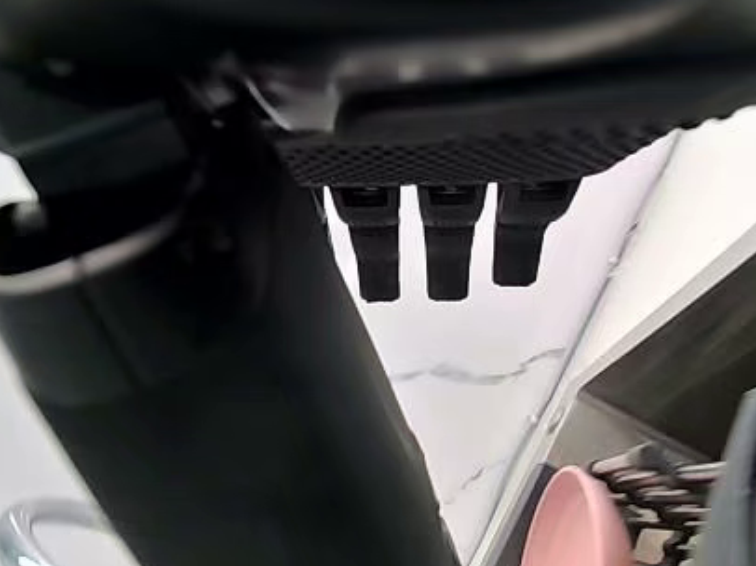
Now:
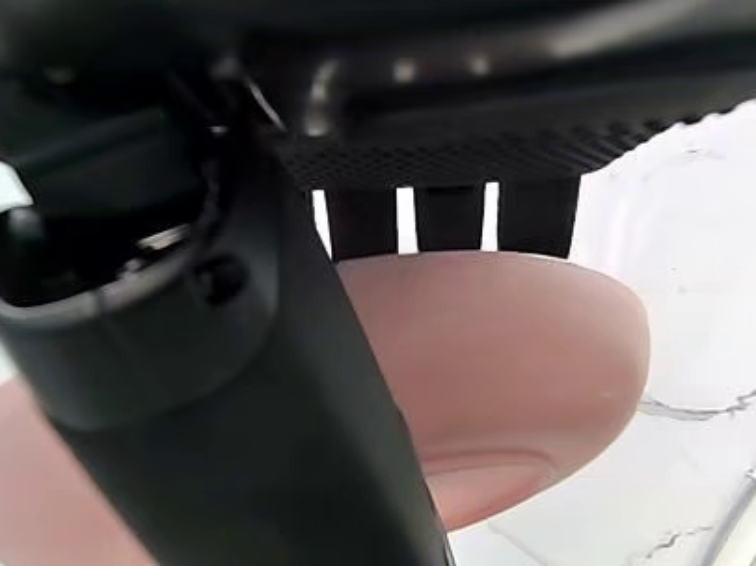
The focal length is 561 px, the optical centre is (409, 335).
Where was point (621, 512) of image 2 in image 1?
[441, 458]
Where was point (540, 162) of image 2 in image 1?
on the gripper
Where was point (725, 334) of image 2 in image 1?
[511, 317]
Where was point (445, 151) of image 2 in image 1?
on the gripper
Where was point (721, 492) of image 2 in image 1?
[511, 434]
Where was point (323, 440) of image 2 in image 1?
on the gripper
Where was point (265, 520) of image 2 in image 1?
on the gripper
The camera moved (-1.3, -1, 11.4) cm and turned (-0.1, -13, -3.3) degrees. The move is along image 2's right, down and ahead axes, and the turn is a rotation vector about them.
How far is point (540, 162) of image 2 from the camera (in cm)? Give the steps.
Same point in image 1: it moves with the camera, so can't triangulate
Estimated depth ≈ 7.6 cm
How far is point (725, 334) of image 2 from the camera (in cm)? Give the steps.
Same point in image 1: (511, 317)
Lens distortion: small
Without the rotation = (511, 317) rotated by (0.1, 13, 3.3) degrees = (652, 325)
Parallax in x = 652 - 725 = -73 px
Pixels from centre = 652 - 409 = 243 px
Depth = (focal length × move right - pixels from centre × move ahead) / parallax = (561 × (-1.3) - 243 × 11.4) / (-73) = (-729.3 - 2770.2) / (-73) = -3499.5 / (-73) = 47.9 cm
